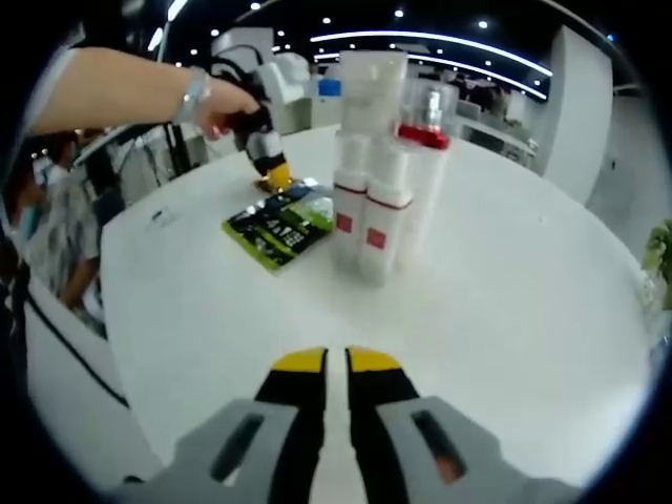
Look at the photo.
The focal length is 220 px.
Camera-to-tall white bottle at 389,193 range?
13.4 centimetres
Teleop here, how wide is the tall white bottle at 389,193 so I can set the jaws?
2.9 centimetres
